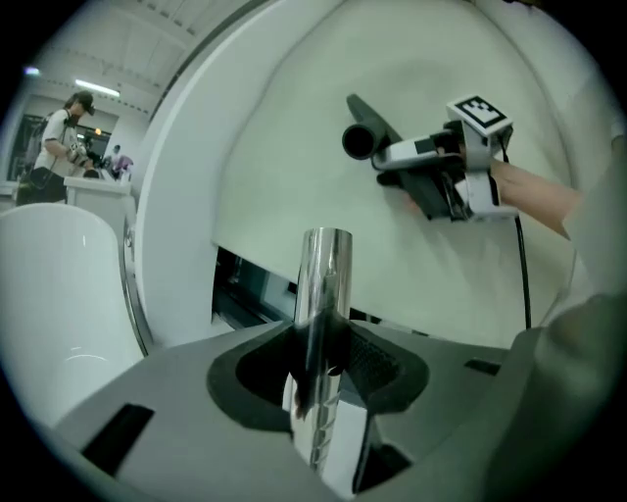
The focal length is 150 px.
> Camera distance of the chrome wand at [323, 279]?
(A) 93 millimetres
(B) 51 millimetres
(A)
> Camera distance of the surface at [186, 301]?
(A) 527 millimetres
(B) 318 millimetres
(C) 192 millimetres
(B)
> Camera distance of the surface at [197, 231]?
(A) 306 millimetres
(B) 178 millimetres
(A)
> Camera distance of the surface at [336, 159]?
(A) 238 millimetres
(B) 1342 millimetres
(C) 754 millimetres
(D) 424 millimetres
(A)
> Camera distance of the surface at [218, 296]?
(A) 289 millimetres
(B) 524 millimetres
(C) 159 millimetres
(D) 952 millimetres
(B)
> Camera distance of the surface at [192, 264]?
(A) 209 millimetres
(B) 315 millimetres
(B)
